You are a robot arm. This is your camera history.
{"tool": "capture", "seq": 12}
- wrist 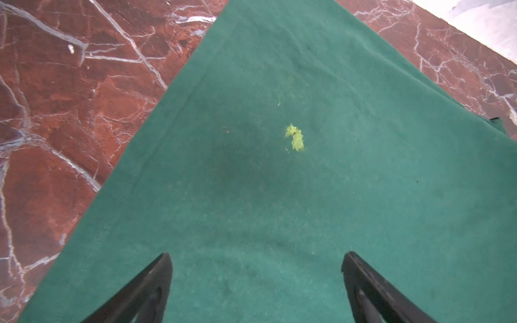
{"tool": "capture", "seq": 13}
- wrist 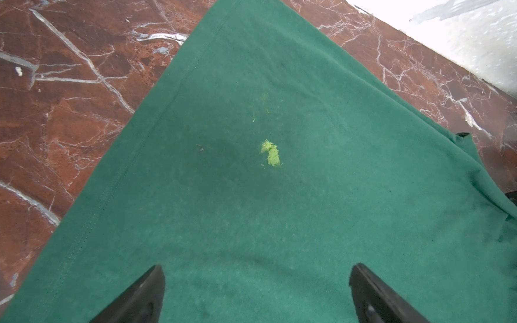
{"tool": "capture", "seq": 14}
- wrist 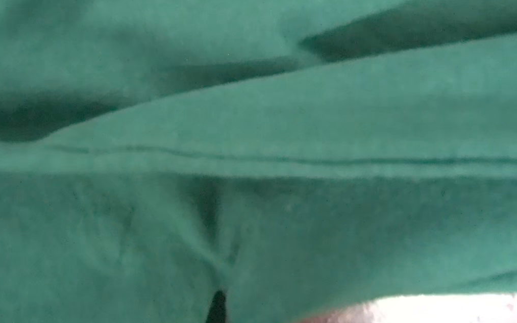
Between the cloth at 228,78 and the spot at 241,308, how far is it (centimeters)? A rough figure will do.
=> ~5 centimetres
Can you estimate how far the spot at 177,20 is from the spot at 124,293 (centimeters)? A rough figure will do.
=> ~8 centimetres
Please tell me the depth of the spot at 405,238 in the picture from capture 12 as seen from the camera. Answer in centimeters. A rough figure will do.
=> ~21 centimetres
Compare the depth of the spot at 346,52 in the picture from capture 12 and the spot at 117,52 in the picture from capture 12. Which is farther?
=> the spot at 346,52 in the picture from capture 12
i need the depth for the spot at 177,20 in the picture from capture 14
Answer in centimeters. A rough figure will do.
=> ~9 centimetres
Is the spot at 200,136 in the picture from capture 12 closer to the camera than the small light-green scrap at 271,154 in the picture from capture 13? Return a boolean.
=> true
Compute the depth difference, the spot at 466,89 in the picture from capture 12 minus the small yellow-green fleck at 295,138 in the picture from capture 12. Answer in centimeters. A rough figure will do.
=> ~7 centimetres
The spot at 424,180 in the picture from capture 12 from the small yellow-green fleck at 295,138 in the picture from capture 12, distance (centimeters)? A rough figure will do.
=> ~18 centimetres
